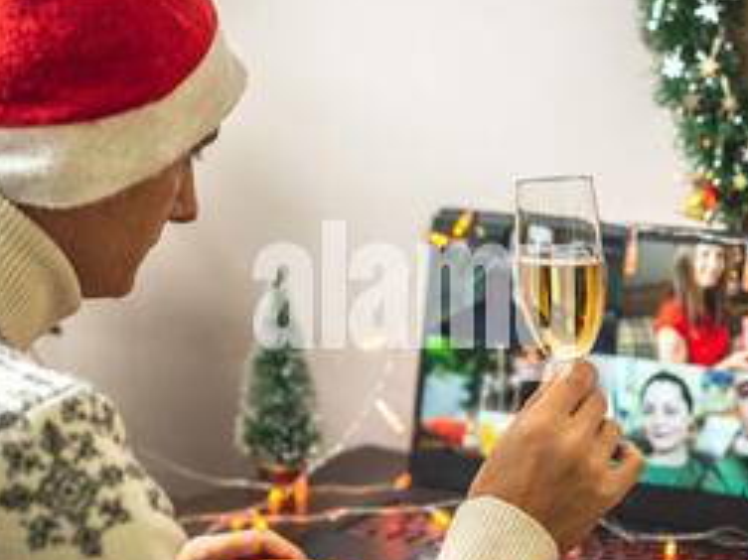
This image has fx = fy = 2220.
What's the distance from my viewpoint to the champagne flute, in m? -> 1.55 m
What's the distance from my viewpoint to the laptop, in m? -> 1.91 m
What's the distance from my viewpoint to the spot at pixel column 356, row 293, in m? -> 2.23 m
What's the distance from my viewpoint to the spot at pixel column 46, row 278, in m? -> 1.40 m
What's the distance from my viewpoint to the spot at pixel column 379, row 445, in m? -> 2.25 m
What's the distance from my viewpoint to the spot at pixel column 341, row 156, in m? -> 2.22 m
Straight-line distance, the champagne flute at column 558, row 266 to the laptop at column 663, row 403, in m? -> 0.39 m
Estimate the real-world distance between the spot at pixel column 379, row 445 and the spot at pixel column 356, row 293. Use m. -> 0.16 m
